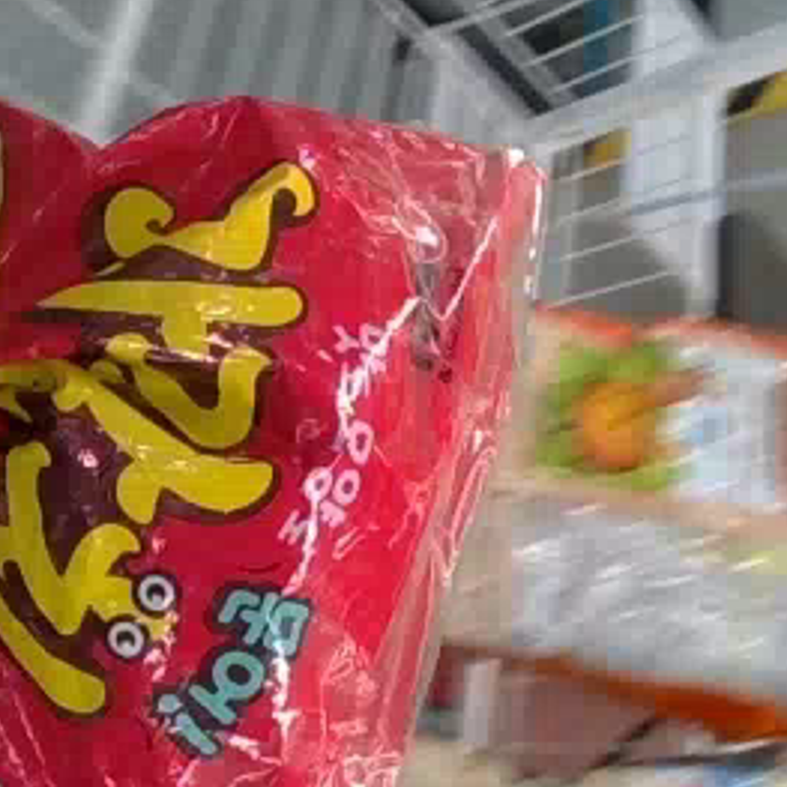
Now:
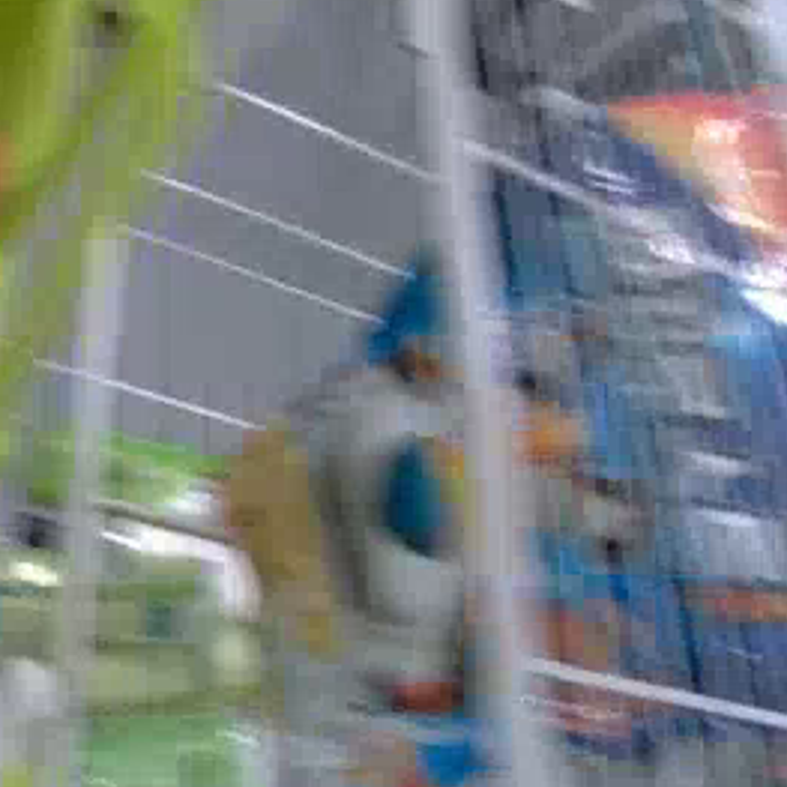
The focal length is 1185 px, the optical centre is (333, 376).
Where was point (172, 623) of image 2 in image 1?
out of view
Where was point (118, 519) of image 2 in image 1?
out of view
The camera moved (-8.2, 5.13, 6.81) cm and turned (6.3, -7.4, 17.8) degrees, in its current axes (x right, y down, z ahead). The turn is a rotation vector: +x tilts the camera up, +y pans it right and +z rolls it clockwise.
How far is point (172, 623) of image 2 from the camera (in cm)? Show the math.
Same point in image 1: out of view, so can't triangulate
Estimated depth ≈ 77.6 cm
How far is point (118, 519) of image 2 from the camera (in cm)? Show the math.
Same point in image 1: out of view, so can't triangulate
Estimated depth ≈ 80.3 cm
